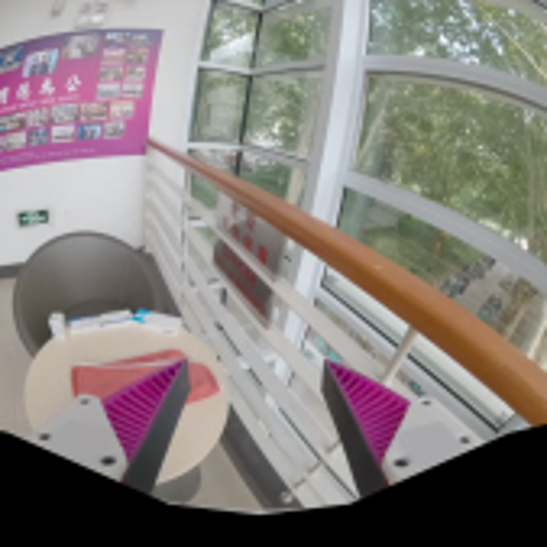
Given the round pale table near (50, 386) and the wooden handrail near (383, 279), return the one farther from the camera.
the round pale table
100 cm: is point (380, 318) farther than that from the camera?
yes
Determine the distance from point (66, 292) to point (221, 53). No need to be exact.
about 242 cm
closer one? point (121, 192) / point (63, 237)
point (63, 237)
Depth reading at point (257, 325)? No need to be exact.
about 83 cm
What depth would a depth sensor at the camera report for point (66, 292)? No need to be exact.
about 116 cm
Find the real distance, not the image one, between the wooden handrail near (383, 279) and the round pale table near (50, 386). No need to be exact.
about 83 cm
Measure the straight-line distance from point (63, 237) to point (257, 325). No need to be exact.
about 112 cm
